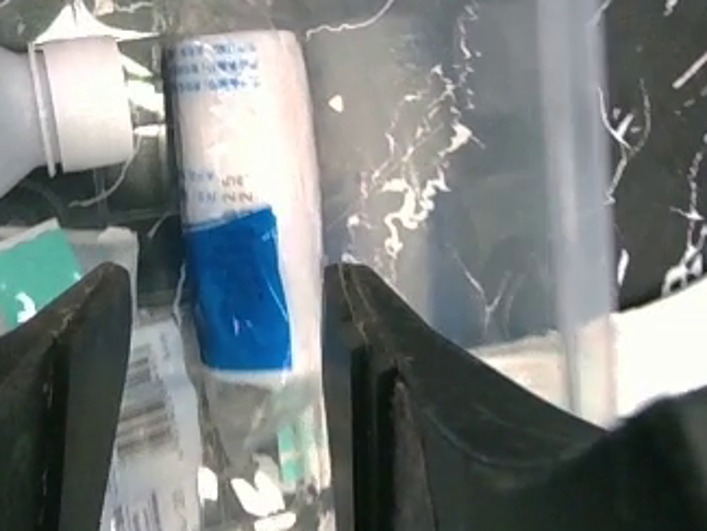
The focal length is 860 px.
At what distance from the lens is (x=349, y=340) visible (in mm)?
113

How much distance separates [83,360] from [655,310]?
201 mm

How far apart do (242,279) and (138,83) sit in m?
0.058

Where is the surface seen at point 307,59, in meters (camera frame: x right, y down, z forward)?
(-0.012, -0.054, 0.222)

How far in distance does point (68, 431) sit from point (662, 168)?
21.4cm

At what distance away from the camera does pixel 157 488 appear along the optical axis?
0.193 meters

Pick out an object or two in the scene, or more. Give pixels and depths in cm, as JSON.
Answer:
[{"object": "roll", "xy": [238, 196], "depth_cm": 18.9}]

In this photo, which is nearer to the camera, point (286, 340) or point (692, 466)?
point (692, 466)

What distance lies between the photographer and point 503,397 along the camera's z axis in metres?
0.089

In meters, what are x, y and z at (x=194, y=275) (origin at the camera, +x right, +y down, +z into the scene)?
(-0.037, 0.002, 0.199)

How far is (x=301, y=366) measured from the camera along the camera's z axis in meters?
0.197

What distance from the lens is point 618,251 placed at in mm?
265

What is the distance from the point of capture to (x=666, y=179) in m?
0.266

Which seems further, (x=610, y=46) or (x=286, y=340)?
(x=610, y=46)

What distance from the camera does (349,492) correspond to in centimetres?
11.7

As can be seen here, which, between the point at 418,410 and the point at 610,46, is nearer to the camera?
the point at 418,410

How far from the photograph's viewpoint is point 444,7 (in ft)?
0.591

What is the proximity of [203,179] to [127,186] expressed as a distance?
1.25 inches
